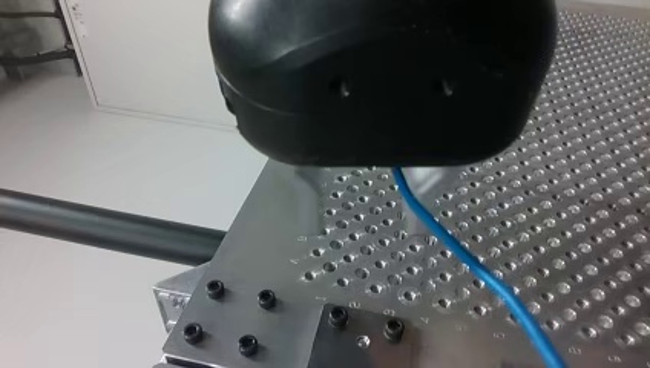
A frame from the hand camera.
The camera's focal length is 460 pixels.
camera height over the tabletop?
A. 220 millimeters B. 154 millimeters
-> A
